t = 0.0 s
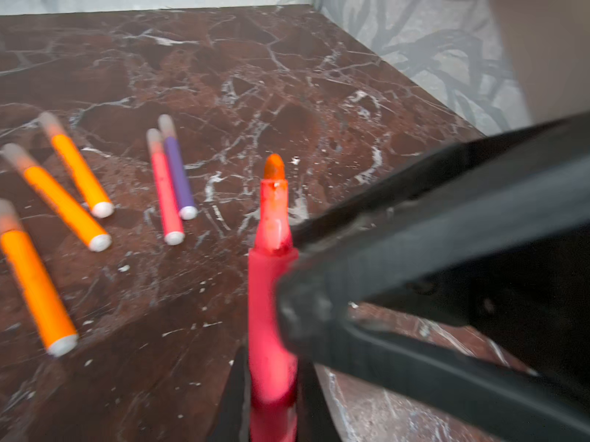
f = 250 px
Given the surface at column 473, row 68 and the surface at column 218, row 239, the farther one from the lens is the surface at column 473, row 68.
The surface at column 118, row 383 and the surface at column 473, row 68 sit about 73.9 centimetres from each other.
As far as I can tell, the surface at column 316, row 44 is 53.0 centimetres from the camera.
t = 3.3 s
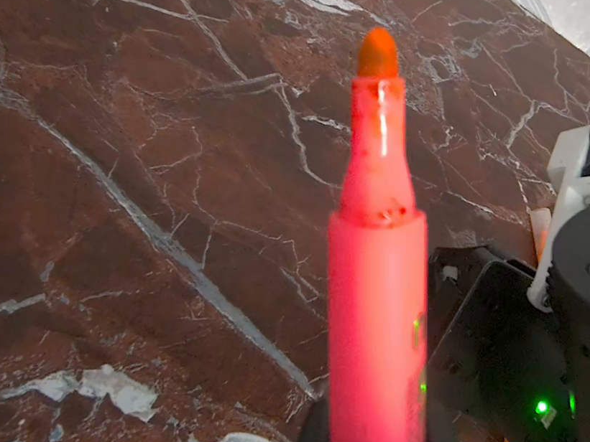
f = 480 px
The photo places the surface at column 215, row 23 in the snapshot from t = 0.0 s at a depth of 45.9 centimetres.
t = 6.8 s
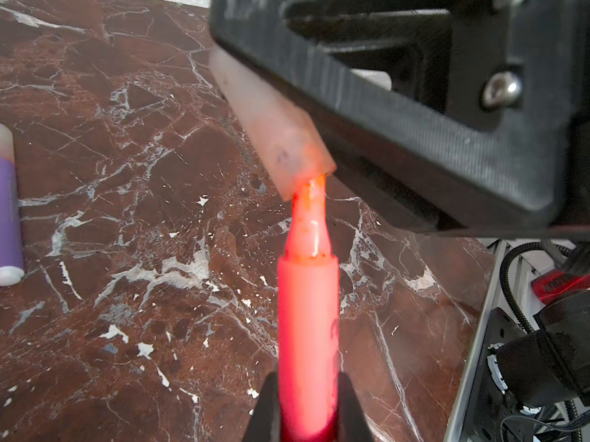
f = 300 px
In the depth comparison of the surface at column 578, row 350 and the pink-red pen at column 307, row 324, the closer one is the pink-red pen at column 307, row 324.
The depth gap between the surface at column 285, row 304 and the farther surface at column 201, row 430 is 13.0 centimetres.
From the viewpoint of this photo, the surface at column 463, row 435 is 27.5 centimetres away.
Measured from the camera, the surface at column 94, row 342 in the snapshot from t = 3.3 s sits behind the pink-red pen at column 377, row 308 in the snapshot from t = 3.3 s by 16.5 centimetres.
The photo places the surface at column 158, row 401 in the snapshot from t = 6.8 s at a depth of 19.8 centimetres.
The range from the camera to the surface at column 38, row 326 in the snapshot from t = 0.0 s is 16.0 centimetres.
